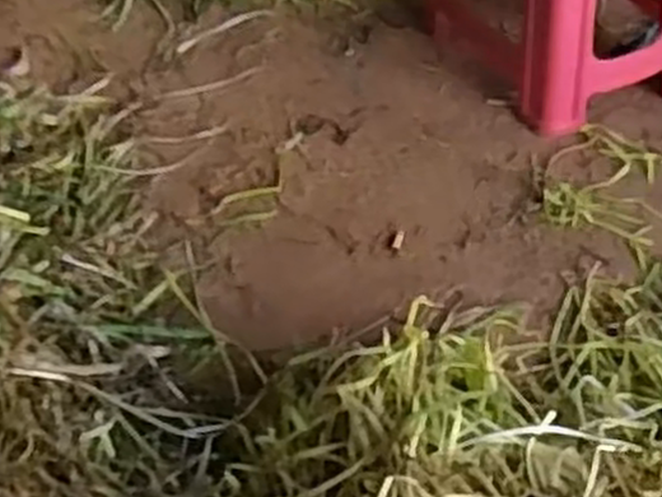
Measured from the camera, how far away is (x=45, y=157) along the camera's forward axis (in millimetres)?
1275

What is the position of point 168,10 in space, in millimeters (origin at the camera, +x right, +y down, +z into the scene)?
(-218, -342, 1525)

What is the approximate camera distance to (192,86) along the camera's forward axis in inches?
55.01

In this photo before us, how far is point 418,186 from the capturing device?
122.5 cm

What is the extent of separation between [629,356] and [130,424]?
0.479 m

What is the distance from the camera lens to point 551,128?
1254 millimetres

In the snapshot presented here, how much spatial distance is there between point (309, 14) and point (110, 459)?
811mm

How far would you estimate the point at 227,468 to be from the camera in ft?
2.878

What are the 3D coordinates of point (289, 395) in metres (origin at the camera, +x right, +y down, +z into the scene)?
(-0.032, 0.133, 0.913)

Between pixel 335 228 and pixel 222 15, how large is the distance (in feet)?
1.563

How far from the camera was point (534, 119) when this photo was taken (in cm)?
126.4

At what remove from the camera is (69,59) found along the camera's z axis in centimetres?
145.6

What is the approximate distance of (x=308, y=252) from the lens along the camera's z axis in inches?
45.86

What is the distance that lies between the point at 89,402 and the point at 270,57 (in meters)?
0.657

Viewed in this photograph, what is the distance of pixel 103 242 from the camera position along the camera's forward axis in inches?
45.36

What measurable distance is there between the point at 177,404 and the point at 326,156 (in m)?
0.424

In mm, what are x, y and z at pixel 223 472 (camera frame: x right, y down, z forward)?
(-85, 191, 875)
